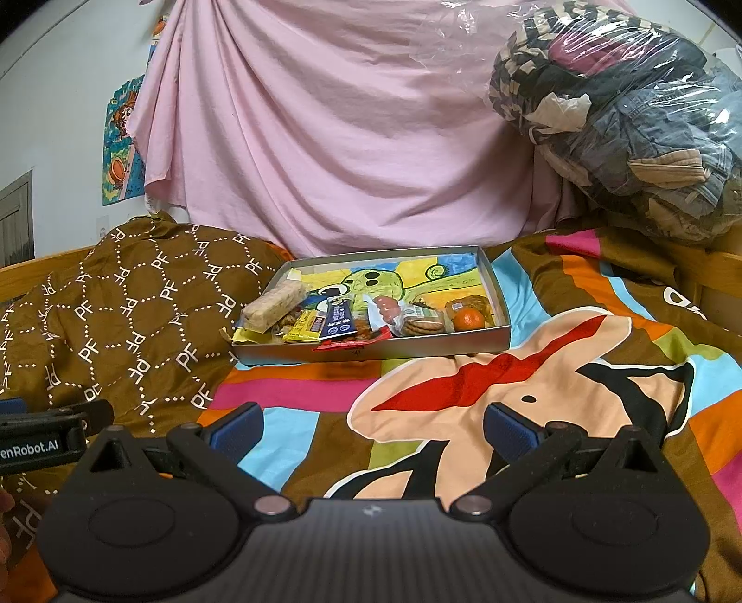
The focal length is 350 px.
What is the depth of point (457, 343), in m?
0.38
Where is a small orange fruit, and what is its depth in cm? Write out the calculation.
Pixel: (469, 319)
Edges: (452, 319), (484, 319)
Apparent size = 484 - 452 = 32 px
Real size ≈ 3.7 cm
Depth = focal length * real size / apparent size = 350 * 3.7 / 32 = 40.5 cm
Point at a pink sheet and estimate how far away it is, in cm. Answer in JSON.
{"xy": [348, 138], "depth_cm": 62.8}
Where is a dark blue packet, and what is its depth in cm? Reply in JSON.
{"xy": [338, 319], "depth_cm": 42.2}
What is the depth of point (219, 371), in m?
0.40
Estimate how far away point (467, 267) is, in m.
0.55
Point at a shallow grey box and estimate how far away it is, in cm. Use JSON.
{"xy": [371, 349], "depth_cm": 39.6}
